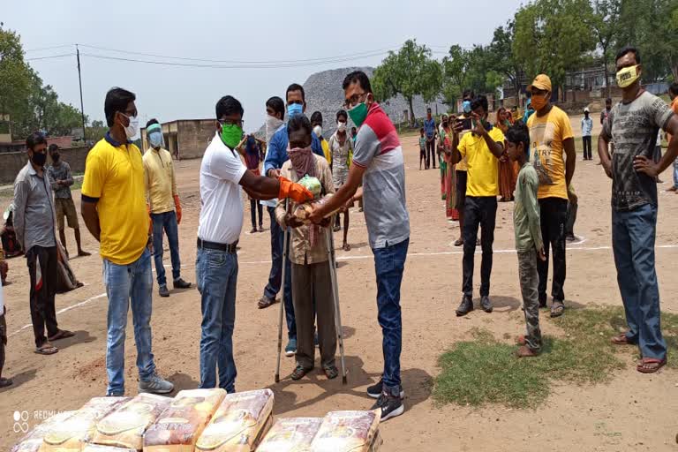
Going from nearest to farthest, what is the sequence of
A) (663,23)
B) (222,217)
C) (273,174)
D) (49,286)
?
(222,217)
(273,174)
(49,286)
(663,23)

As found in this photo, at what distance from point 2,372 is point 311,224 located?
3808 mm

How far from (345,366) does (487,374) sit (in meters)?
1.33

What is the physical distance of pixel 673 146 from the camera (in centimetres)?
485

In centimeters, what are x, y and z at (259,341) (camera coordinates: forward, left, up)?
(623, 86, -126)

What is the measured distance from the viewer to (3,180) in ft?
130

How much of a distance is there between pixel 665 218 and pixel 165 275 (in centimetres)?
879

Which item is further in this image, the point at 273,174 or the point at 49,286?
the point at 49,286

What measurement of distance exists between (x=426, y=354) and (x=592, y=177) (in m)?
12.6

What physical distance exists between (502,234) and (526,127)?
502cm

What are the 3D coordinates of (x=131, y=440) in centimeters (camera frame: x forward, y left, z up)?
(267, 97, -100)

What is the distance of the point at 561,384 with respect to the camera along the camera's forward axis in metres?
4.70

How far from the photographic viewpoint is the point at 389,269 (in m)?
4.46

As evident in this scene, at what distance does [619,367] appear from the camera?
194 inches

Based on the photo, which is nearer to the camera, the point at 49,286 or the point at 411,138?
the point at 49,286

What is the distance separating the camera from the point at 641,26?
231ft

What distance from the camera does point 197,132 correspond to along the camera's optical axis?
55.7 m

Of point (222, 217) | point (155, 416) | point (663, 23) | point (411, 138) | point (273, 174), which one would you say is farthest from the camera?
point (663, 23)

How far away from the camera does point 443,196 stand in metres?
14.9

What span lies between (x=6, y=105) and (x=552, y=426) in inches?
2842

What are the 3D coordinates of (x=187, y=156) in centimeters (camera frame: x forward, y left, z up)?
(5522, 1462, 669)

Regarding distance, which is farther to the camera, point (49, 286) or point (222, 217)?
point (49, 286)

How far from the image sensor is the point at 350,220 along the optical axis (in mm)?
13727
